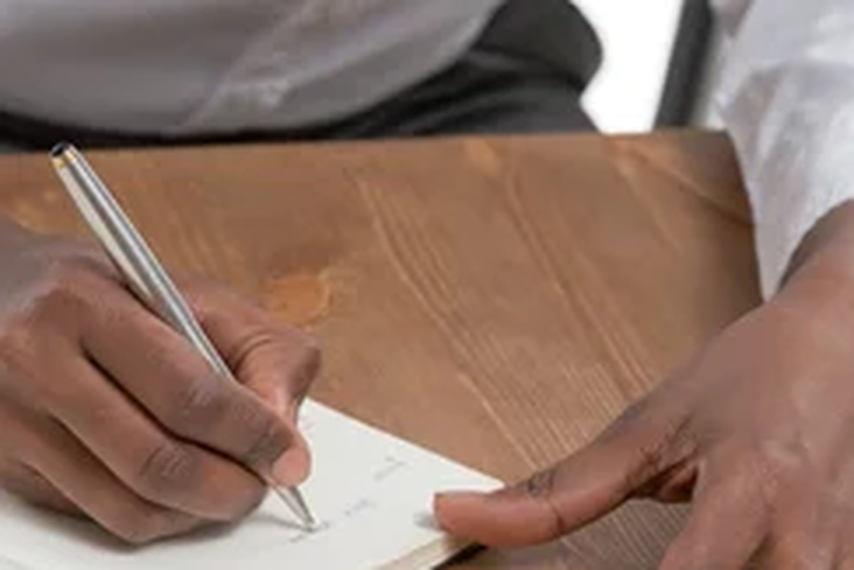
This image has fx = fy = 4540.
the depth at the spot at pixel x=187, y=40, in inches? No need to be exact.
58 inches
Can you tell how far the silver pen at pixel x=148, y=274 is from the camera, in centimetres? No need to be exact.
119 centimetres
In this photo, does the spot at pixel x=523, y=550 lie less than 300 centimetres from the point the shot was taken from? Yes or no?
Yes
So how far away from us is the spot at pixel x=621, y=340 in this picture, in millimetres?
1319 millimetres
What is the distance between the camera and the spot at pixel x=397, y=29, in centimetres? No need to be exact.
152 centimetres
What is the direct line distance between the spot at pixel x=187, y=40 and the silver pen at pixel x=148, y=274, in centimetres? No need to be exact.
31 centimetres
